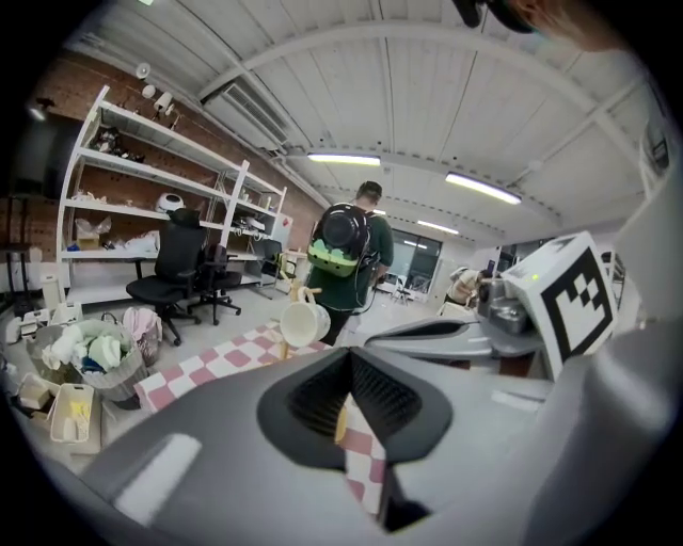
Q: Range to point (x=243, y=215), in metres? Number only.
A: 2.55
Q: Which sits in front relative to the camera, the cup at (x=299, y=319) or point (x=380, y=323)?
A: cup at (x=299, y=319)
Q: Along the viewing direction, how far away is point (x=297, y=333), in metres? Number only.
A: 0.34
Q: Distance of point (x=470, y=263) from the lens, in metres? Number only.
A: 4.49
Q: Please tell me the depth of point (x=231, y=203) as seen from the camera. Report lengths in metres. Number only.
A: 1.78
Q: Range to point (x=347, y=147), in metres? Number only.
A: 2.30
Q: What's the depth to point (x=387, y=158), in metres? Number only.
A: 2.13
